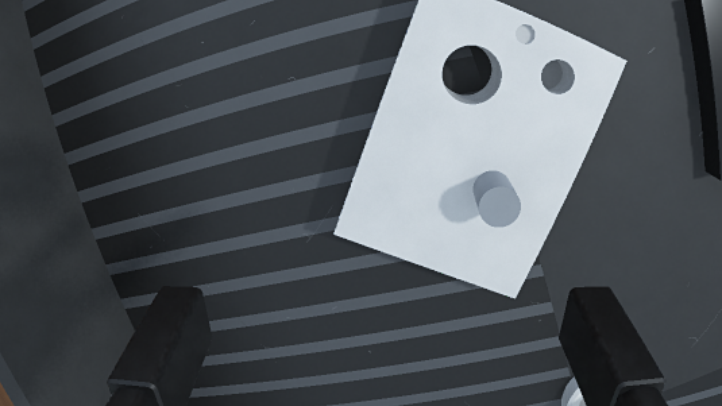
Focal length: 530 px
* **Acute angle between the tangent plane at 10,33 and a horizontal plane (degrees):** 90
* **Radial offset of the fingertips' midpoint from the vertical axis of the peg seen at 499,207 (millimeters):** 71
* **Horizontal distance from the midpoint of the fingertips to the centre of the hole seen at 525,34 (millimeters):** 87
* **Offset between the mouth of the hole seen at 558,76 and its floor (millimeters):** 30
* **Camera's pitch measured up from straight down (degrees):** 20
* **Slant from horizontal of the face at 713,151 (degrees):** 88
